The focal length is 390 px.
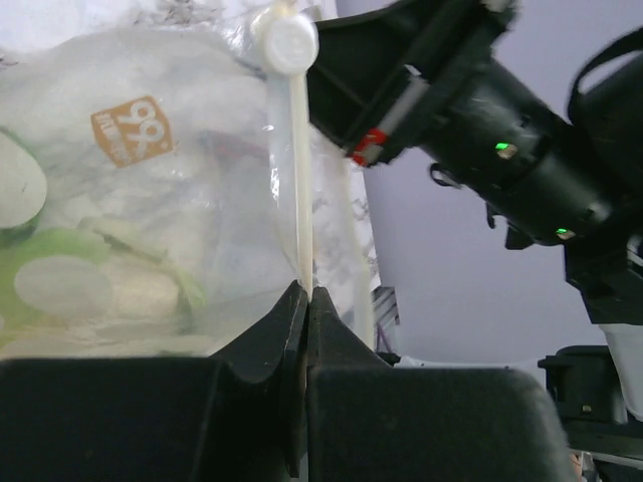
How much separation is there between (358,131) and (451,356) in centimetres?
77.6

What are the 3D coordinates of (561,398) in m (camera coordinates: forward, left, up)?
(0.409, -0.249, -0.160)

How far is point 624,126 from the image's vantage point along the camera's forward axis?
166mm

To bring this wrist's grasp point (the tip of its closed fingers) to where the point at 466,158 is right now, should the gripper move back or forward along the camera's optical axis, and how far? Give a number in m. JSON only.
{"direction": "forward", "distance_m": 0.049}

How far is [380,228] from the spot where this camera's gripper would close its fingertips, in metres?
0.732

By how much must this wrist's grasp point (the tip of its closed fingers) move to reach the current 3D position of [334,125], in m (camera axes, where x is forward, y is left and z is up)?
(0.059, -0.012, 0.083)

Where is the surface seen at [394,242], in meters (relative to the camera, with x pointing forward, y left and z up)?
(0.860, -0.153, 0.007)

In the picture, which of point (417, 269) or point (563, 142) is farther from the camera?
point (417, 269)

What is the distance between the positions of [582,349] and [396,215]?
18.79 inches

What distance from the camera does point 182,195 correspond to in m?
0.317

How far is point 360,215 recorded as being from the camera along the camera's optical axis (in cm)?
79.2

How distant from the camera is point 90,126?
0.992 feet

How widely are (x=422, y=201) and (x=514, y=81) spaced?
2.033 ft

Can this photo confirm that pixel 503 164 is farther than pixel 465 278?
No

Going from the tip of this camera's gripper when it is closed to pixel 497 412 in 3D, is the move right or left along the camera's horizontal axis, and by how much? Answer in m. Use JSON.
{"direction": "right", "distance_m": 0.020}

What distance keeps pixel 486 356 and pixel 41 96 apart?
32.93 inches

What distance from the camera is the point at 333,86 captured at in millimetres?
202

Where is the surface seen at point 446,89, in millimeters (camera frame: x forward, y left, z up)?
(175, -55, 70)

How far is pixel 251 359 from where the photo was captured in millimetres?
77

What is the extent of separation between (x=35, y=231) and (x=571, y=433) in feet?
1.655

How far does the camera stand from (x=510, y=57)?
657 mm

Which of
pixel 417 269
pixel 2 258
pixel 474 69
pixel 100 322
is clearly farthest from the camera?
pixel 417 269

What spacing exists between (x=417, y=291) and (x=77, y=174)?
2.314ft

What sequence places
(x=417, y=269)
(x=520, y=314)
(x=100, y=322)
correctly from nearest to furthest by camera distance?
(x=100, y=322) < (x=520, y=314) < (x=417, y=269)

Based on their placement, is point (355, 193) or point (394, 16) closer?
point (394, 16)

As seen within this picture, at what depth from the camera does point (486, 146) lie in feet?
0.628

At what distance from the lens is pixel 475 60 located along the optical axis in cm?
16.8
